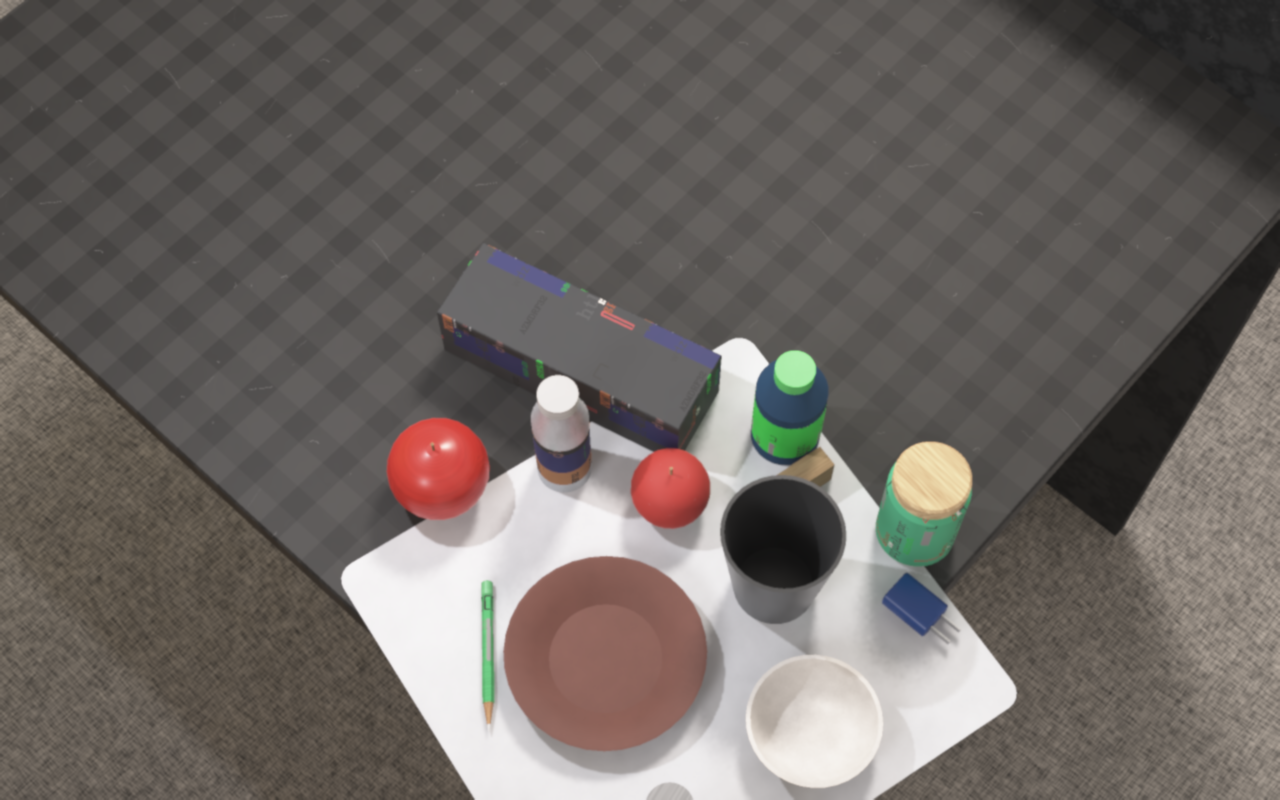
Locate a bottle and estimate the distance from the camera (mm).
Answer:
[788, 409], 1424 mm

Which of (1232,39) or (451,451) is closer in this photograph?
(451,451)

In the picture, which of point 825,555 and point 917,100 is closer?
point 825,555

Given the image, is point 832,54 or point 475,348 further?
point 832,54

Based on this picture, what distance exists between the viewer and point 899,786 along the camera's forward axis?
2250mm

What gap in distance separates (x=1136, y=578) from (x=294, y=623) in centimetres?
104.0

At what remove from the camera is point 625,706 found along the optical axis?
1.412 metres

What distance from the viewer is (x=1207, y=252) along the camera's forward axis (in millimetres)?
1585

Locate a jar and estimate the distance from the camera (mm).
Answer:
[924, 504], 1370 mm

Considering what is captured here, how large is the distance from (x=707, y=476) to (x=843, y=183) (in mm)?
315

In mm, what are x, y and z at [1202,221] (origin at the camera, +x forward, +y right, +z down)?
(1598, 471, -149)

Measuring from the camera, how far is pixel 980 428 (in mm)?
1515

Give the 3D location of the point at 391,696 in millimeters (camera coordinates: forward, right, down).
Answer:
(2299, -299, 357)

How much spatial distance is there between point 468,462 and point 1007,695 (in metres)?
0.438

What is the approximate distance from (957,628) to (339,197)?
625 mm

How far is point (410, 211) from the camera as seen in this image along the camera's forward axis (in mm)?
1604

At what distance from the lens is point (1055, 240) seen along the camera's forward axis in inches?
62.61

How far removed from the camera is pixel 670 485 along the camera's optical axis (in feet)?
4.703

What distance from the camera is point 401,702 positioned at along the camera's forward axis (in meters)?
2.296
